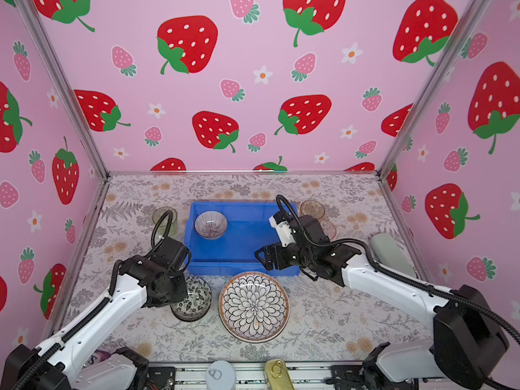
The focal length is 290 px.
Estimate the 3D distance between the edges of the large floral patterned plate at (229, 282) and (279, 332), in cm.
19.7
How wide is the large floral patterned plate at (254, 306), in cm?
20.9
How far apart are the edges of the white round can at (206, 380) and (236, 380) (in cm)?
7.2
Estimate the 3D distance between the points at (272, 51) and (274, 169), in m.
0.499
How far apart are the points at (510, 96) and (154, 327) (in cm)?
109.4
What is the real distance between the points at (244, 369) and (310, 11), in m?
0.999
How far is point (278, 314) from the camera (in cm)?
84.8
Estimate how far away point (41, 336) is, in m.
0.874
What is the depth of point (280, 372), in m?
0.732
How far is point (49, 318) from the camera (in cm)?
90.5
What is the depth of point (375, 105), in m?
1.046
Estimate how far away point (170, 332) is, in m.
0.841
